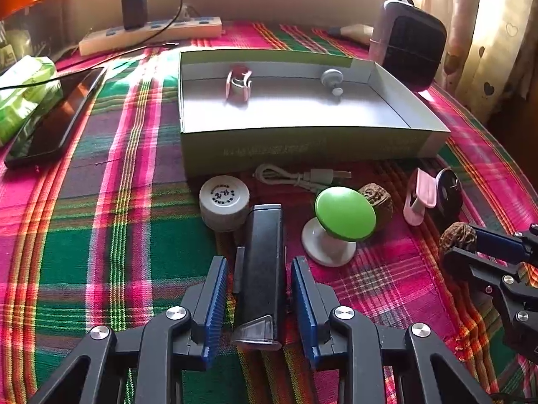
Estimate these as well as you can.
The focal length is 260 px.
**Question:** If a caption for this image read 'the white cap located at (223, 196) is on the left, the phone is on the right', would the caption contain an error?
[A] no [B] yes
**Answer:** B

**Question:** If the photo were rotated 180 degrees, which side would the phone end up on, right or left?
[A] left [B] right
**Answer:** B

**Question:** If the pink clip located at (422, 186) were pushed straight toward the white cap located at (223, 196), which way would it move from the camera's view, left or right?
[A] left [B] right
**Answer:** A

**Question:** Reading the photo row by row from the bottom, which of the phone or the white cap located at (223, 196) would you reach first?
[A] the white cap [B] the phone
**Answer:** A

**Question:** If objects in the photo were listed from top to bottom, which of the white cap located at (223, 196) or the phone would come earlier?
[A] the phone [B] the white cap
**Answer:** A

